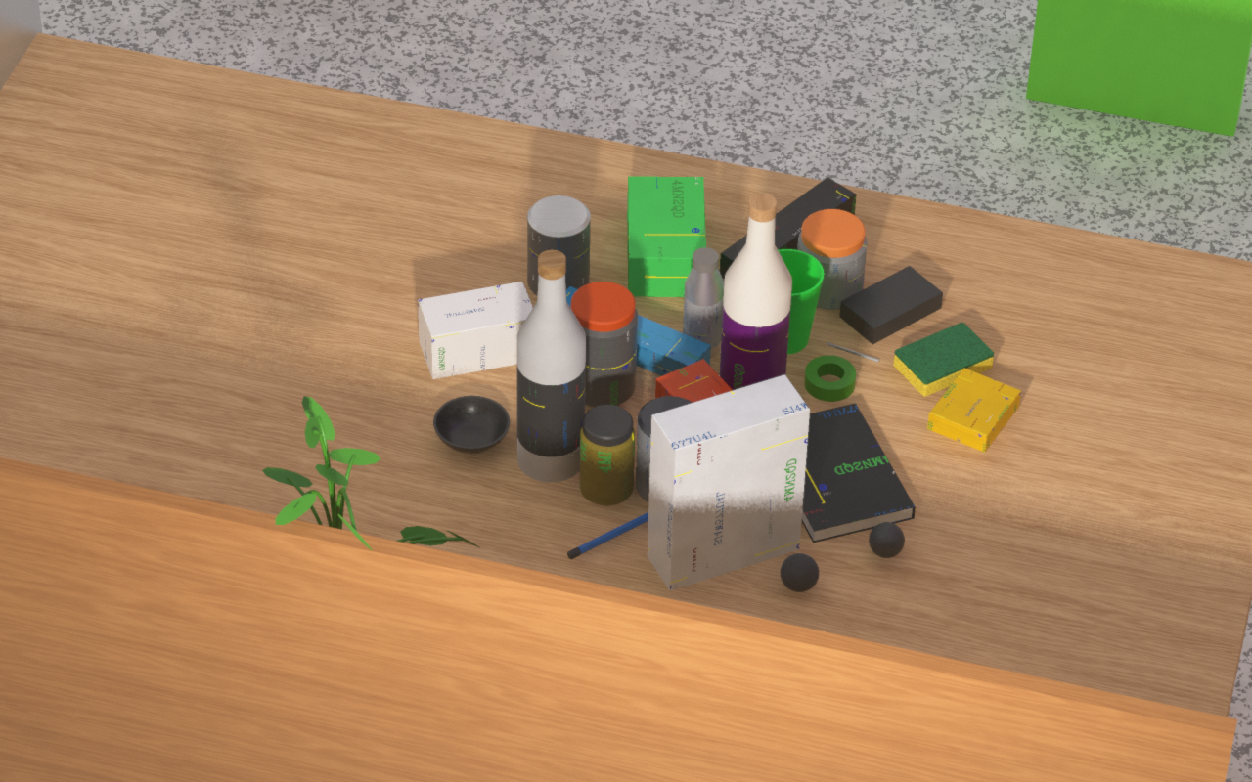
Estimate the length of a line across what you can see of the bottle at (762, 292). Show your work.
Physical size ≈ 7.5 cm
Opposite edges: (723, 290), (791, 294)
Size in the image = √((791 - 723)² + (294 - 290)²) = 68 px
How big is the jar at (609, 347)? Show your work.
Physical size ≈ 14.5 cm
Opposite edges: (599, 282), (618, 404)
Size in the image = √((618 - 599)² + (404 - 282)²) = 123 px
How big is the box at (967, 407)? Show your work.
Physical size ≈ 7.9 cm
Opposite edges: (942, 397), (1005, 422)
Size in the image = √((1005 - 942)² + (422 - 397)²) = 68 px
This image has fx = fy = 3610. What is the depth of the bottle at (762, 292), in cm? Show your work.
Depth = focal length · physical size / size in the image = 3610 · 7.5 / 68 = 398.2 cm
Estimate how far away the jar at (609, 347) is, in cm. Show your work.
Depth = focal length · physical size / size in the image = 3610 · 14.5 / 123 = 425.6 cm
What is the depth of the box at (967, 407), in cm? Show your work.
Depth = focal length · physical size / size in the image = 3610 · 7.9 / 68 = 419.4 cm
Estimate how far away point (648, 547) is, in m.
3.971
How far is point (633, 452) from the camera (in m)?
4.001
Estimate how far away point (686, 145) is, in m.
5.580
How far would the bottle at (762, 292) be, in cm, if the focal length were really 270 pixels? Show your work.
Depth = focal length · physical size / size in the image = 270 · 7.5 / 68 = 29.8 cm
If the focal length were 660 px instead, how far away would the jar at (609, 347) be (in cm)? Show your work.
Depth = focal length · physical size / size in the image = 660 · 14.5 / 123 = 77.8 cm
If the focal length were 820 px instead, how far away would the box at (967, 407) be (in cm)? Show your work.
Depth = focal length · physical size / size in the image = 820 · 7.9 / 68 = 95.3 cm
